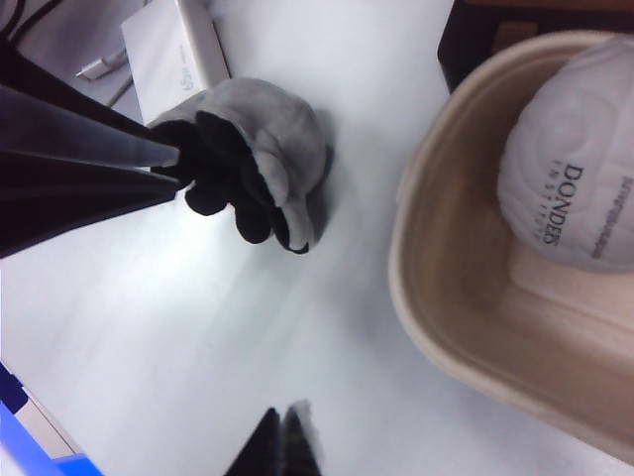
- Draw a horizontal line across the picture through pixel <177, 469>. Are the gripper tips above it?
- yes
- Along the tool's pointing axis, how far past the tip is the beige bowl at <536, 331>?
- 6.9 cm
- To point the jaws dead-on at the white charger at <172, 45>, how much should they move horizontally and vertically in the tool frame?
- left by 7.3 cm; up by 4.4 cm
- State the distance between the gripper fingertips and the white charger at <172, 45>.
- 20.6 cm
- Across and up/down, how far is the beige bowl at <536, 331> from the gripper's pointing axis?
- right by 9.0 cm; down by 4.0 cm
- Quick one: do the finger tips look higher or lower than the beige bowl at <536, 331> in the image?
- lower
